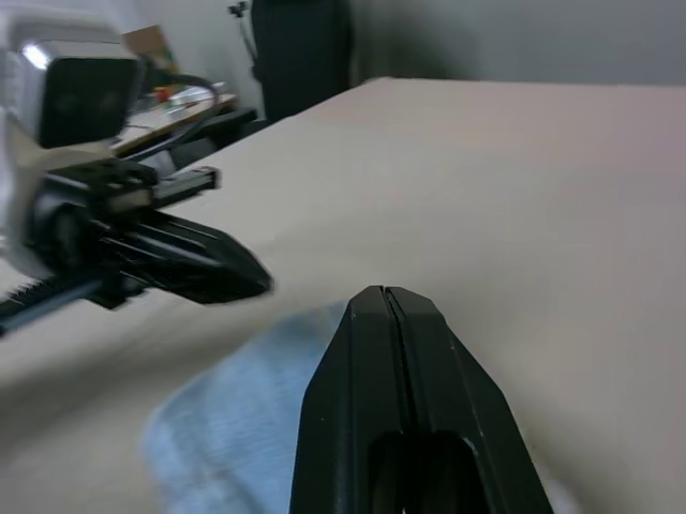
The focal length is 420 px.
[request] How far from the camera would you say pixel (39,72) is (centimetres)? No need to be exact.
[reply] About 14 centimetres
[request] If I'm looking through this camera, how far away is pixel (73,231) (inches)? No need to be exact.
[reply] About 7 inches
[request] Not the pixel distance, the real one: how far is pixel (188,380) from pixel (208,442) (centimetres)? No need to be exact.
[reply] About 5 centimetres
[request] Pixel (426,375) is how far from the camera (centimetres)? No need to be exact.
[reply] About 6 centimetres
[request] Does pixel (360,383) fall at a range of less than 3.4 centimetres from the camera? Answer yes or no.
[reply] No
